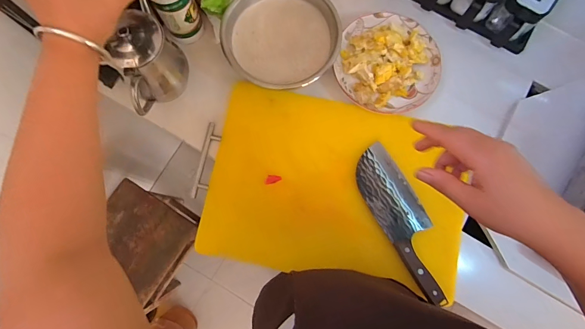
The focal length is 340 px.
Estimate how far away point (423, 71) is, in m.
0.645
